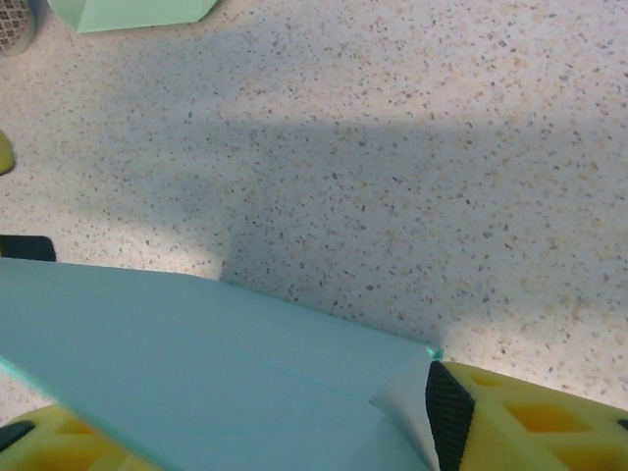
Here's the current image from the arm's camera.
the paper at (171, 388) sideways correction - 3.0 cm to the left
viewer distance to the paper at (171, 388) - 7.5 cm
